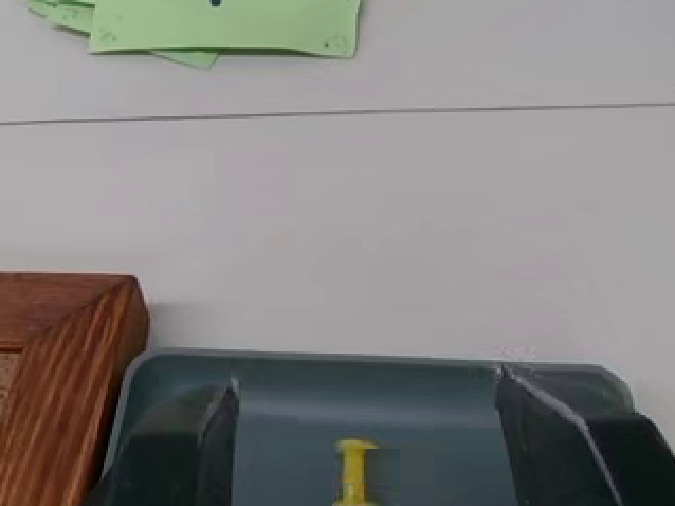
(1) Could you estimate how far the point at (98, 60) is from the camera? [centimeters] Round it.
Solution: Relative to the camera, the point at (98, 60) sits at a depth of 25 centimetres.
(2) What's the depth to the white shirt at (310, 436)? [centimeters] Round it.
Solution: No white shirt in view, so I can't say.
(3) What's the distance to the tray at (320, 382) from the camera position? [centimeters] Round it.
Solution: The z-distance from the camera to the tray at (320, 382) is 16 centimetres.
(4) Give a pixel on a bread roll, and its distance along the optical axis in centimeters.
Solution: I can't answer that: there isn't a bread roll in the photo.
